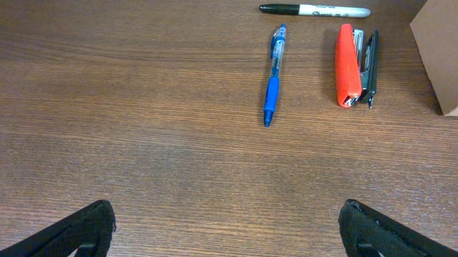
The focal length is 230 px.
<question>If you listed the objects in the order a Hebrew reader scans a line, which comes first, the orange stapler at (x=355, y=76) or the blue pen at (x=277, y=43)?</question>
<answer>the orange stapler</answer>
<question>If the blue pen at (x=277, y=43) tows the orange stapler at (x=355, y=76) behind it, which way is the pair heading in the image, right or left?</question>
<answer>left</answer>
